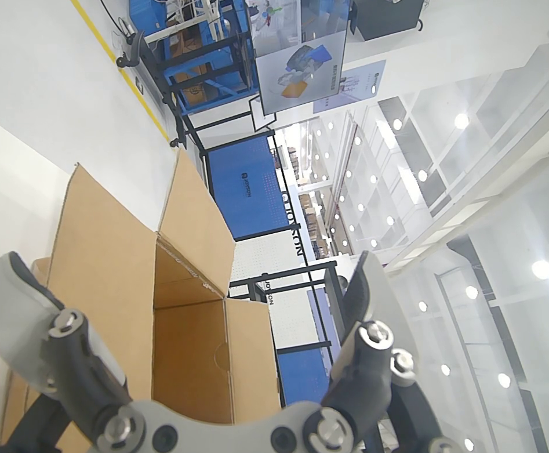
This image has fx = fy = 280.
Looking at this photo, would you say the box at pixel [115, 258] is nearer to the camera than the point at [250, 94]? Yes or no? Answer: yes
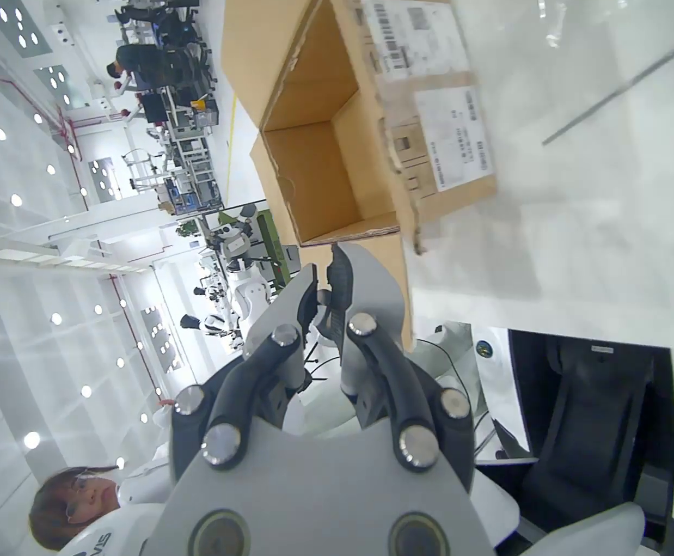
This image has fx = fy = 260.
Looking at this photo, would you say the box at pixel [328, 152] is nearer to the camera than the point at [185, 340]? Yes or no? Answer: yes
